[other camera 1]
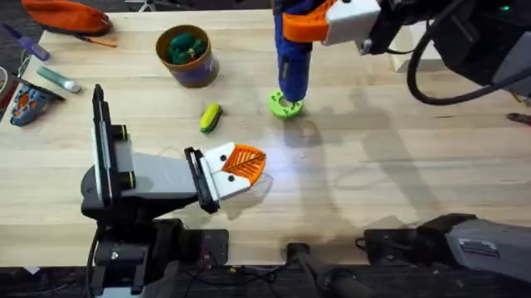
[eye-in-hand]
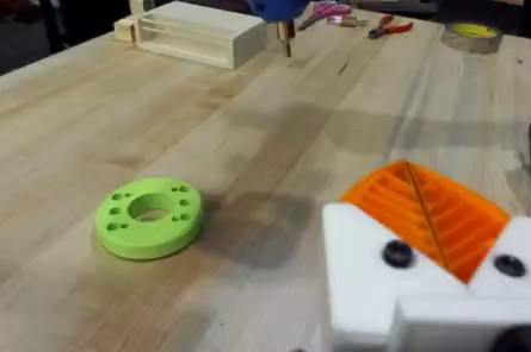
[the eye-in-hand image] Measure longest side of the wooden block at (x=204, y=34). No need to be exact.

My estimate is 214 millimeters.

